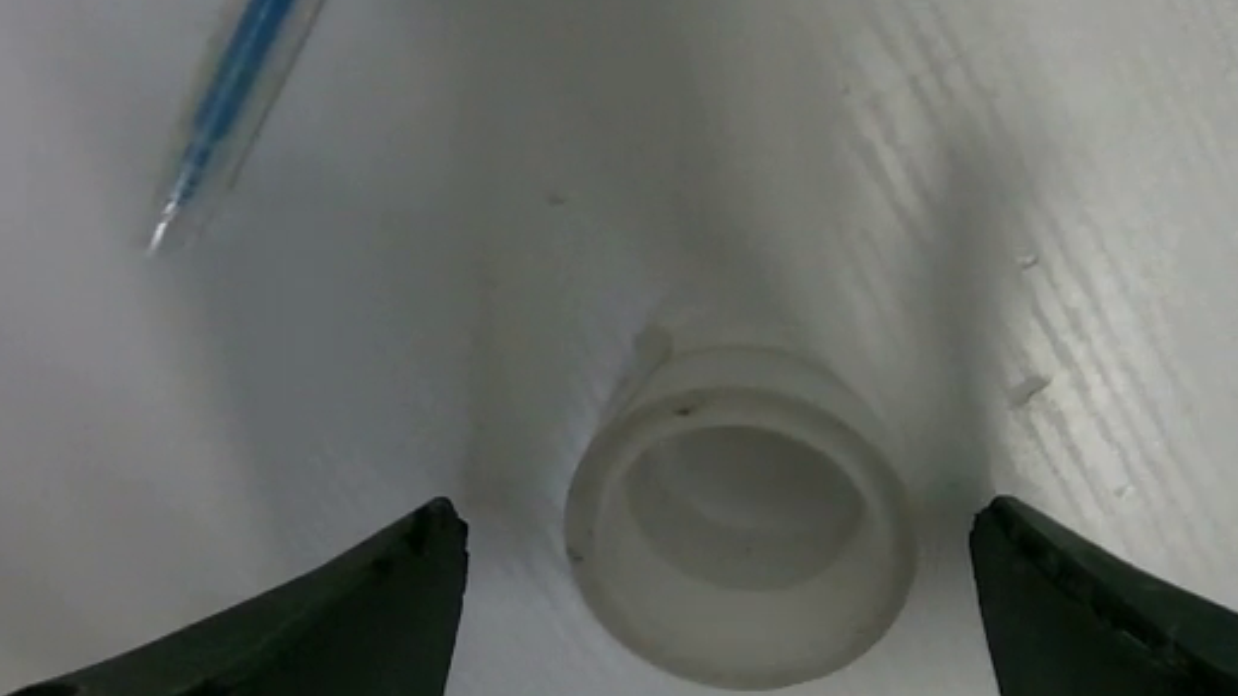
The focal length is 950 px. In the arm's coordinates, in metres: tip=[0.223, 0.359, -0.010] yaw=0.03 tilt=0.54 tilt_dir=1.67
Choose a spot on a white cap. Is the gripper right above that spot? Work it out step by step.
White cap: at (740, 517)
Where the gripper would land: (717, 511)
Error right in the picture: about 0.003 m
Error up in the picture: about -0.001 m
Picture right, in the arm's axes = (cos(yaw), sin(yaw)) = (cos(0.03), sin(0.03)) = (1.000, 0.030)
Picture up, in the arm's axes = (-sin(yaw), cos(yaw)) = (-0.030, 1.000)
Move = error right * picture right + error up * picture up = 0.003 * (1.000, 0.030) + (-0.001) * (-0.030, 1.000) = (0.003, -0.001) m
New position = tip + move = (0.223, 0.359) + (0.003, -0.001) = (0.226, 0.358) m
Distance to move = sqrt(0.003^2 + (-0.001)^2) = 0.003 m
Lined up (within 0.02 m)? 0.003 < 0.02, so yes
